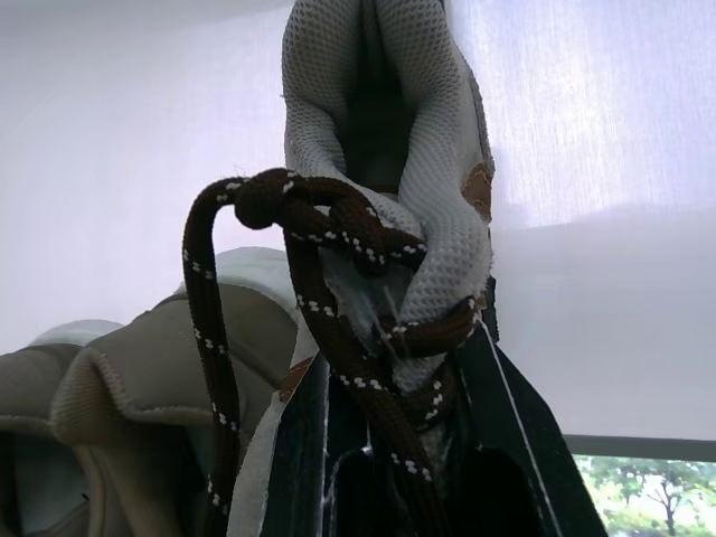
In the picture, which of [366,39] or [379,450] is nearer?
[379,450]

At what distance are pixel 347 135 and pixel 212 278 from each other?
4.5 cm

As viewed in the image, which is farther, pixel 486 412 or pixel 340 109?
pixel 340 109

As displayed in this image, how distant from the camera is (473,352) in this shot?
7.0 centimetres

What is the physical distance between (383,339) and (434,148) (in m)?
0.04

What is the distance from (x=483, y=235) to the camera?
0.07 meters

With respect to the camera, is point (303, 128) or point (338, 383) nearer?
point (338, 383)

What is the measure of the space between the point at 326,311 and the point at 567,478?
39 millimetres

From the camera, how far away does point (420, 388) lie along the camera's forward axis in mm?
64

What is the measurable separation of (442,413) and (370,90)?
0.227 feet

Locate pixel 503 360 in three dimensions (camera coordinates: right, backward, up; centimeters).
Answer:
(2.3, -7.0, -1.4)

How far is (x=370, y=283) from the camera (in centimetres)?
6.8

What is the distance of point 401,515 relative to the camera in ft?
0.20

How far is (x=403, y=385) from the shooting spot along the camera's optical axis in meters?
0.06

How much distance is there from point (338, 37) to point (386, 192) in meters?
0.03

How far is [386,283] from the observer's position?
0.07 metres

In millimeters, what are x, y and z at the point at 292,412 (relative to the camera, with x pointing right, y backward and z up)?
(-9, -62, -20)

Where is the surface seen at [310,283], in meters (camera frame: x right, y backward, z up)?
(-0.007, -0.066, -0.002)

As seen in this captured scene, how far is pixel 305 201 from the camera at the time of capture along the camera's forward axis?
67 millimetres

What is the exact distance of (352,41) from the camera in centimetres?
8.6
